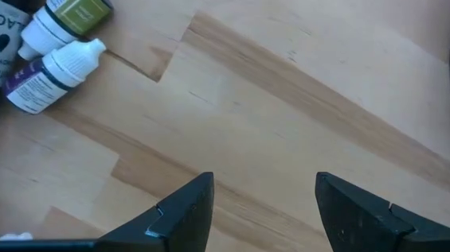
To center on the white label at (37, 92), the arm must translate left.
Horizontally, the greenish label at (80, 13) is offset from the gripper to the left.
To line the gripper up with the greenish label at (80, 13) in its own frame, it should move 86 mm left and 70 mm up.
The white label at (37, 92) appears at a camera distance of 118 mm.
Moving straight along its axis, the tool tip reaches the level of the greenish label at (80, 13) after 35 mm.
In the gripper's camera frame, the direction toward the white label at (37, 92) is up.
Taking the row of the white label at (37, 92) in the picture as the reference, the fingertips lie below it.
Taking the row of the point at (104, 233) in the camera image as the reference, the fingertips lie above it.
